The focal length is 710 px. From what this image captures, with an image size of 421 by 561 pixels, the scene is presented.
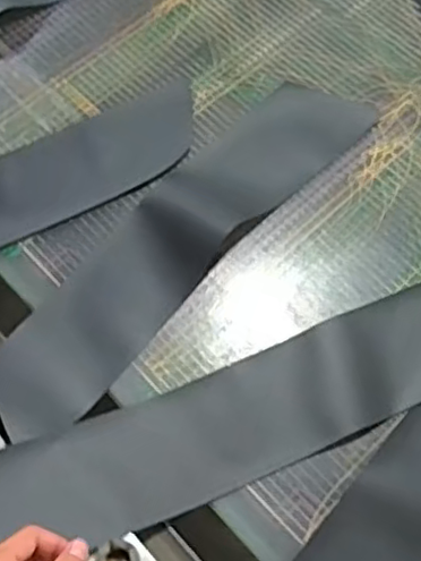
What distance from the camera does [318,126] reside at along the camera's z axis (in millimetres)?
859

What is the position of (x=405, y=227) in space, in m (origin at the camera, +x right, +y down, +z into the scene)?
(0.218, -0.059, 0.803)

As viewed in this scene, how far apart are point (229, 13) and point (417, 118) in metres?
0.283

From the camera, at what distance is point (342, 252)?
0.788 metres

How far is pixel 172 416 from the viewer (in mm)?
708

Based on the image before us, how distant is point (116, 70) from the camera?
0.897 meters

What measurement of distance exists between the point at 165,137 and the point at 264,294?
23.1 cm

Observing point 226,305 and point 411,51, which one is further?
point 411,51

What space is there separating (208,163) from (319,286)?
0.647ft

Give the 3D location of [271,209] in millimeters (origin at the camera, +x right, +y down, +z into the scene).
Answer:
(69, -81, 811)

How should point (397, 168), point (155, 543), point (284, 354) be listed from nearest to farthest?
point (155, 543) → point (284, 354) → point (397, 168)

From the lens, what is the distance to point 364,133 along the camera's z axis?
0.857 meters

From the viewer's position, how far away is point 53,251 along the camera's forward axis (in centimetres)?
78.3

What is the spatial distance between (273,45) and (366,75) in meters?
0.123

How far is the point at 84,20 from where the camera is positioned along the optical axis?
3.062 feet

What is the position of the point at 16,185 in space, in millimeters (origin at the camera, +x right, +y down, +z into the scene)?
(-225, -110, 825)

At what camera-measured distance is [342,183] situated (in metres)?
0.827

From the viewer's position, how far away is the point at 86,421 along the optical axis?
2.269 ft

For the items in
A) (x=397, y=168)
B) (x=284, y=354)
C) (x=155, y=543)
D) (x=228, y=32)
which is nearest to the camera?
(x=155, y=543)

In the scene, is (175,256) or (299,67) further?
(299,67)

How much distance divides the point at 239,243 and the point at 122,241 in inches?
5.06

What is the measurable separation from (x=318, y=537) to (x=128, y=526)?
0.176 m
